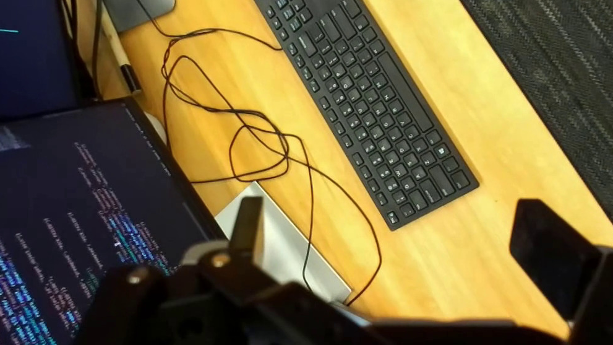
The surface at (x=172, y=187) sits 24 in from the camera.
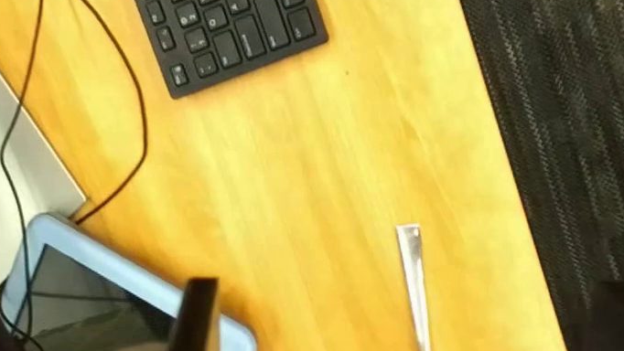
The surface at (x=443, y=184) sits 20 in from the camera.
